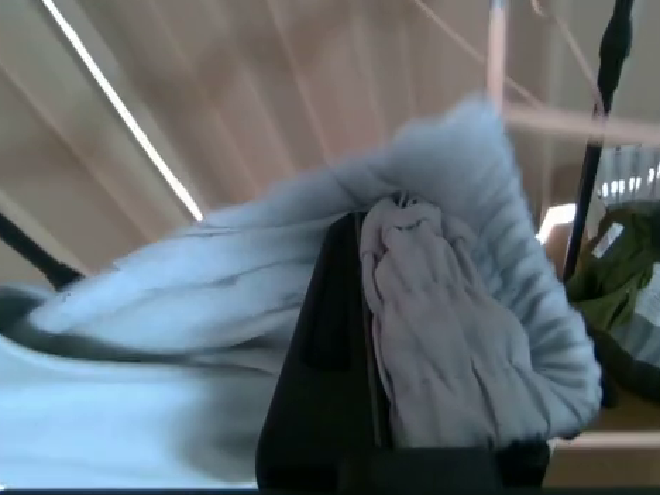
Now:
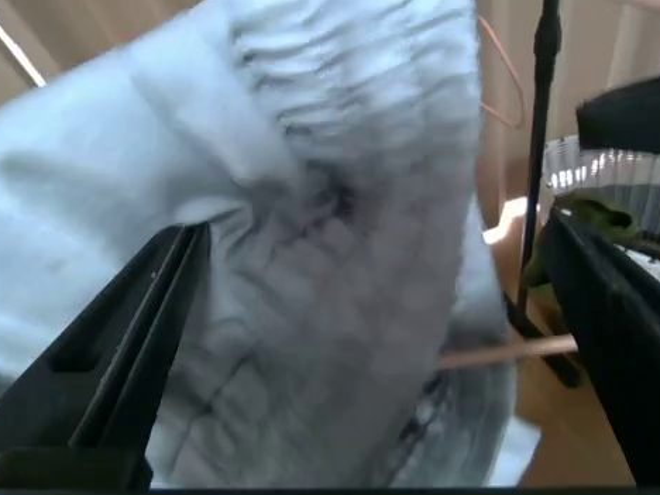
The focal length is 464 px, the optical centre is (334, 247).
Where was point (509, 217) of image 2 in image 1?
[552, 224]
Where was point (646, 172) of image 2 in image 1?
out of view
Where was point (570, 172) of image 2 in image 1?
[623, 182]
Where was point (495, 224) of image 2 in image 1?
[538, 230]
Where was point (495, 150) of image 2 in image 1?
[542, 159]
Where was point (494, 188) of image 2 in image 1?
[538, 194]
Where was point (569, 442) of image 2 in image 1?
[599, 463]
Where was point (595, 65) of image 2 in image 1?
[659, 70]
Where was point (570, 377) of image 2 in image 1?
[605, 396]
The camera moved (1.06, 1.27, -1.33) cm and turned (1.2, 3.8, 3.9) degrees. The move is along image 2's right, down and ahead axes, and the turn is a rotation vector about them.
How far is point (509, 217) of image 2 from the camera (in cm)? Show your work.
Same point in image 1: (552, 224)
Lens distortion: small
With the camera's turn undone = (552, 224) rotated by (-1.2, -3.8, -3.9) degrees = (514, 221)
Shift in x = 514 - 509 = 5 px, too small to triangulate
Depth ≈ 132.3 cm
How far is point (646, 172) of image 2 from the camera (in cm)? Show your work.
Same point in image 1: out of view, so can't triangulate
Depth ≈ 93.8 cm
